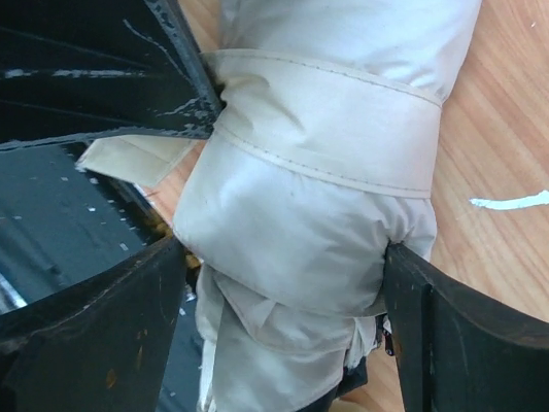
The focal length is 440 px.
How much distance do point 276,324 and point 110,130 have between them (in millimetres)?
73

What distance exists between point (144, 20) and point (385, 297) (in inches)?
4.05

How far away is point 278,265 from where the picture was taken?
12.7 cm

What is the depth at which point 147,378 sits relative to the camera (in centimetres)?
11.9

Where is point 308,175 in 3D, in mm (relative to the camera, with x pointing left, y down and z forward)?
(-9, -8, 119)

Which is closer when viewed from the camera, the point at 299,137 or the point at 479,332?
the point at 479,332

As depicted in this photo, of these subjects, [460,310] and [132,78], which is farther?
[132,78]

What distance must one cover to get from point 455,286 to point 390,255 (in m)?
0.032

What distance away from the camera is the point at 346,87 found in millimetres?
115

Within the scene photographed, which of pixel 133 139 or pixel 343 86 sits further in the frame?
pixel 133 139

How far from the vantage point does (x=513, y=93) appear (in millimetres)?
151

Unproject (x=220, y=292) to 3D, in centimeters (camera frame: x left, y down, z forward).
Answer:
(1.6, 2.6, 13.6)

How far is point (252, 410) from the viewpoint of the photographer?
0.131m

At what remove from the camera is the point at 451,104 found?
0.156 meters

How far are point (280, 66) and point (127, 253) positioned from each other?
0.113m

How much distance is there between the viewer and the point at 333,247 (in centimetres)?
12.5

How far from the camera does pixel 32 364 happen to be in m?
0.070
